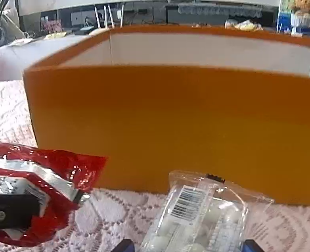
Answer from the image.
Operator: Report the depth value at the open orange box near (x=204, y=130). Use centimeters. Digits only.
Robot: 21.7
Operator: What's the as-the-crow-flies distance from the open orange box near (x=204, y=130) to point (x=307, y=205)? Use centimeters. Digits only.
Robot: 11.4
Operator: How far off is point (x=250, y=172) from whoever took this picture? Use centimeters. Digits only.
Robot: 22.4
Operator: Where along the depth axis is point (x=307, y=205), counting from the camera? Use centimeters. Digits only.
Robot: 22.6
Operator: What's the depth to point (x=207, y=112)? Use centimeters. Digits only.
Robot: 21.0
Operator: How much farther into the scene does point (x=125, y=53) lie than point (x=104, y=224)? Use centimeters. Digits only.
Robot: 18.9
Operator: Is the separation between point (x=218, y=149) and the camera under 40 centimetres? True or false?
Robot: True
